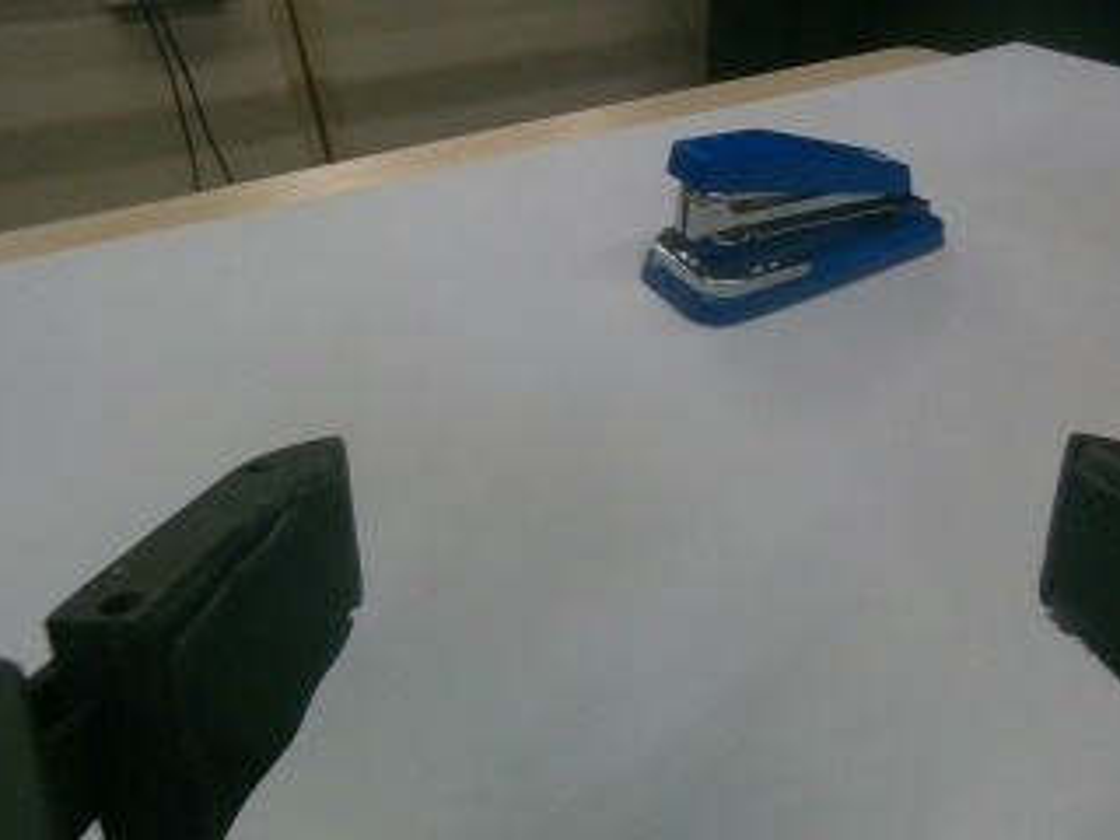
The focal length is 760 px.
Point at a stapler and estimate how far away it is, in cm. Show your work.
Location: (803, 215)
Endpoints: (649, 254), (899, 163)
Size in the image = sqrt((899 - 649)^2 + (254 - 163)^2) = 266 px
Physical size: about 11.2 cm
Distance = focal length * physical size / size in the image = 760 * 11.2 / 266 = 32.0 cm
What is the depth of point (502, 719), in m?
0.170
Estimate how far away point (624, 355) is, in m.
0.277
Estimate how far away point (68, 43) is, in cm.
111.1
